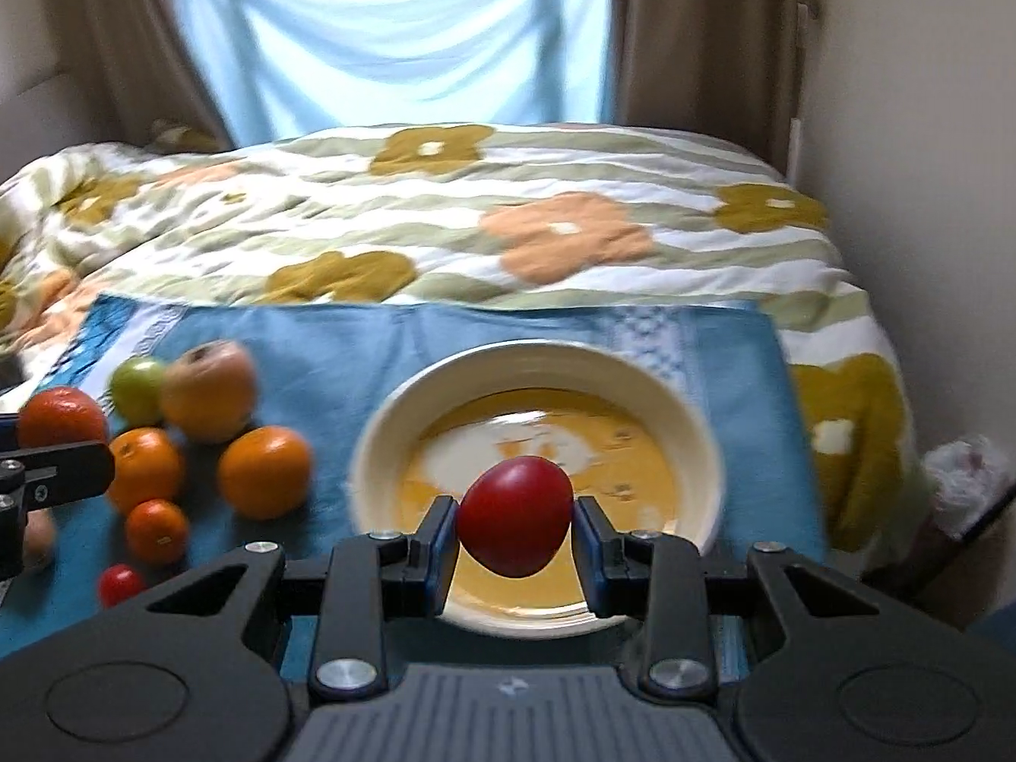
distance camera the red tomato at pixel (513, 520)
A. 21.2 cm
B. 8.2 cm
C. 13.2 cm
C
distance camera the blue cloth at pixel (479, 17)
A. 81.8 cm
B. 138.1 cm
B
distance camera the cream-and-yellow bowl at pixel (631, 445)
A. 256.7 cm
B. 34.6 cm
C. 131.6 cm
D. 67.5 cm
B
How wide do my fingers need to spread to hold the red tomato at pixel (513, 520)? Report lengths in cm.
2.7 cm.
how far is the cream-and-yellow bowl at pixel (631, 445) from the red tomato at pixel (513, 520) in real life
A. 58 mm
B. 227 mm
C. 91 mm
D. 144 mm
B
